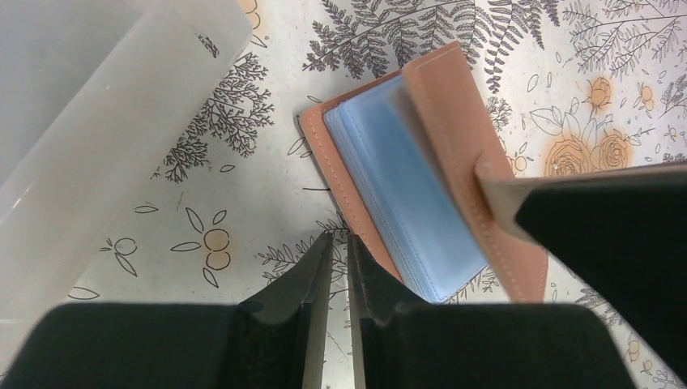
How far does the camera sit from the point at x=183, y=199? Report lengths in millimetres. Number only.
133
The point at x=594, y=303 is less than 530 mm from camera, true?
yes
whether the point at x=420, y=196 is farther from the viewer than the point at x=518, y=233
yes
Check whether the distance from the camera to the point at x=407, y=188 is below 300 mm.
yes
Depth to the point at x=641, y=76, please. Report lengths in millimetres. Number only.
225
how far is it the point at x=183, y=199 to the point at x=420, y=196
Report lengths in millimetres. Number only.
93
The point at x=34, y=50 is how far from the camera? Report lengths in millimetres. Number only.
116
how far away is the point at x=407, y=188 from the point at x=641, y=76
Report lengths in millimetres. Number only.
203
